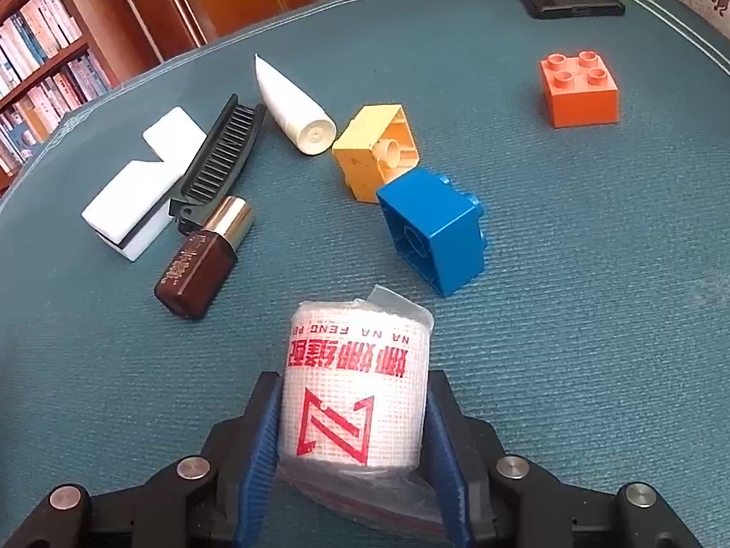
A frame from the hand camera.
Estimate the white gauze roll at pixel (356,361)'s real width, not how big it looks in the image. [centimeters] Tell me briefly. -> Close to 3.2 cm.
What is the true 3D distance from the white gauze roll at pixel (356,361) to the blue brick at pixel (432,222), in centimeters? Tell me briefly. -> Best guess: 5.1 cm.
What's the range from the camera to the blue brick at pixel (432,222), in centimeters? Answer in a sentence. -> It's roughly 12.4 cm from the lens.
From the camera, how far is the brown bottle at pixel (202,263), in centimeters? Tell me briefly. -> Depth: 17.2 cm.
